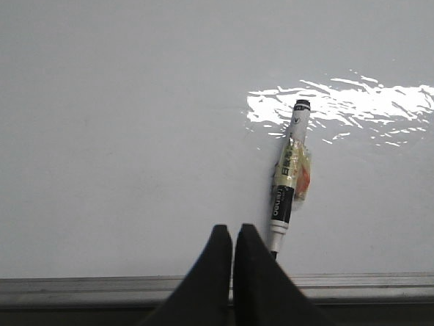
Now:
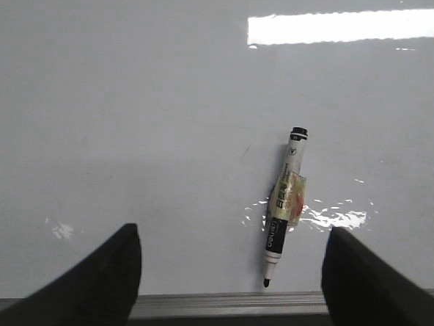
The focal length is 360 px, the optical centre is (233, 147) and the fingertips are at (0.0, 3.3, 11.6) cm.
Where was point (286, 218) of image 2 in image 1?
[292, 186]
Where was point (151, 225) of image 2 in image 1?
[150, 201]
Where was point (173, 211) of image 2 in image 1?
[173, 187]
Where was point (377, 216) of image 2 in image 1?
[388, 193]
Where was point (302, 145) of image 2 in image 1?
[305, 114]
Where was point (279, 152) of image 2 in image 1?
[283, 130]
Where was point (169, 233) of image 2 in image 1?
[169, 210]
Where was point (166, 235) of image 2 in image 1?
[165, 211]
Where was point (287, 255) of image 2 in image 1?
[294, 231]
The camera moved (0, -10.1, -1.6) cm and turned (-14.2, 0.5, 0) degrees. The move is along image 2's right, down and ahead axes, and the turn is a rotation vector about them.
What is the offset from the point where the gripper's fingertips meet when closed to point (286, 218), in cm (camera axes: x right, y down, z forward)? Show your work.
Same point in image 1: (292, 186)
Lens distortion: small
Without the rotation = (292, 186) rotated by (14.2, -0.5, 0) degrees = (289, 96)
Shift in y = 96 - 218 = -122 px
Pixels from centre = 96 - 147 = -51 px
Depth = (focal length · move down - pixels from centre · move ahead) / shift = (360 · (-10.1) - (-51) · (-1.6)) / (-122) = (-3636 - 81.6) / (-122) = -3717.6 / (-122) = 30.5 cm
Right of the camera = (x - centre x) · depth / focal length = (286 - 233) · 30.5 / 360 = 4.5 cm
Down from the camera = (y - centre y) · depth / focal length = (218 - 147) · 30.5 / 360 = 6.0 cm
From the fingertips = (right, down, depth) - fingertips = (4.5, 6.0, 30.5) - (0.0, 3.3, 11.6) = (4.5, 2.7, 18.9) cm
Between the fingers? no
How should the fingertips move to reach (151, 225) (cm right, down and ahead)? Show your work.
Same point in image 1: (150, 201)
Lens distortion: small
Without the rotation = (150, 201) rotated by (14.2, -0.5, 0) degrees = (147, 111)
Shift in y = 111 - 225 = -114 px
Pixels from centre = 111 - 147 = -36 px
Depth = (focal length · move down - pixels from centre · move ahead) / shift = (360 · (-10.1) - (-36) · (-1.6)) / (-114) = (-3636 - 57.6) / (-114) = -3693.6 / (-114) = 32.4 cm
Right of the camera = (x - centre x) · depth / focal length = (151 - 233) · 32.4 / 360 = -7.4 cm
Down from the camera = (y - centre y) · depth / focal length = (225 - 147) · 32.4 / 360 = 7.0 cm
From the fingertips = (right, down, depth) - fingertips = (-7.4, 7.0, 32.4) - (0.0, 3.3, 11.6) = (-7.4, 3.7, 20.8) cm
Between the fingers? no
